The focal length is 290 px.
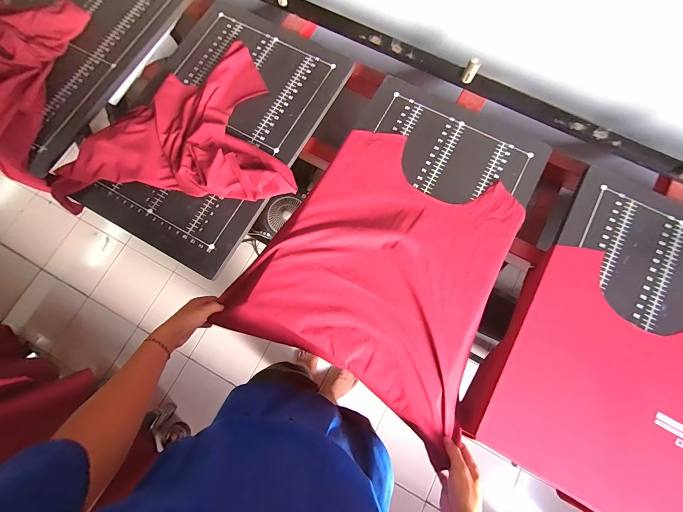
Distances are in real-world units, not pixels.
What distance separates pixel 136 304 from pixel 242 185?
160.7 centimetres

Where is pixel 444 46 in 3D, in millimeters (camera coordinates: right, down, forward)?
(266, -539, 758)

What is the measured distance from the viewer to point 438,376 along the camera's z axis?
533mm

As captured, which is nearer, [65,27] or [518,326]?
[518,326]

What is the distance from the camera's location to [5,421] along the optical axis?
75.6cm

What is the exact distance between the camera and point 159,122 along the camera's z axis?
640mm

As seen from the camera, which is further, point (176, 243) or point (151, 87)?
point (151, 87)

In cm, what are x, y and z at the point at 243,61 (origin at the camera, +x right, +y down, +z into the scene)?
(-23.3, -46.3, 69.9)

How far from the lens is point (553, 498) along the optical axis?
133.6 centimetres

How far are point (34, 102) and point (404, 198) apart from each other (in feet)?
2.97

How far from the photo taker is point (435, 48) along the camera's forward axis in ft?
2.51

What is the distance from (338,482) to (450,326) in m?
0.31

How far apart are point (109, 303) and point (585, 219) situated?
7.171ft

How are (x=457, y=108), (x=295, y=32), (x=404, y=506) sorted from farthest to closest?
(x=404, y=506) > (x=295, y=32) > (x=457, y=108)

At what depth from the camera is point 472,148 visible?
639 millimetres

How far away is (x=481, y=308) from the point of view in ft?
1.87

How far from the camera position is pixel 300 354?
4.681 feet

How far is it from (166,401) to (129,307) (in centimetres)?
64.5

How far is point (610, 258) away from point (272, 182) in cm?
69.5

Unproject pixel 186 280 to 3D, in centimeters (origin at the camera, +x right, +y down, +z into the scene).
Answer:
(-87.7, 13.6, 166.2)

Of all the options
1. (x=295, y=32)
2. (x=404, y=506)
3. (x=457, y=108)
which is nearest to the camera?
(x=457, y=108)

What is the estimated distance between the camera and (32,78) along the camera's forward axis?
721mm

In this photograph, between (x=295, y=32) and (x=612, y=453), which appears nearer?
(x=612, y=453)
